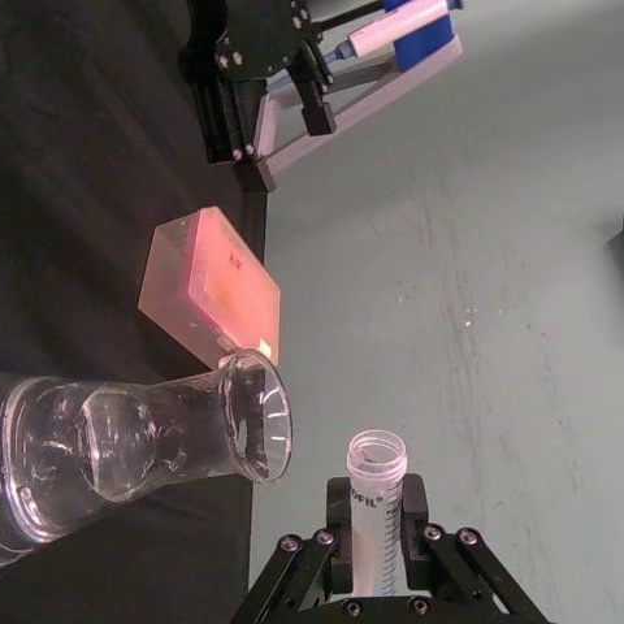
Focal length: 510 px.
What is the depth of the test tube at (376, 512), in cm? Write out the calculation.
Real span: about 1.4 cm
Edges: (351, 512), (401, 512)
Span in pixels = 401 - 351 = 50 px
Depth = focal length * real span / span in pixels = 510 * 1.4 / 50 = 14.3 cm
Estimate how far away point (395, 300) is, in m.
0.916
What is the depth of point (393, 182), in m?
1.060
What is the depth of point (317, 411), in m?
0.861
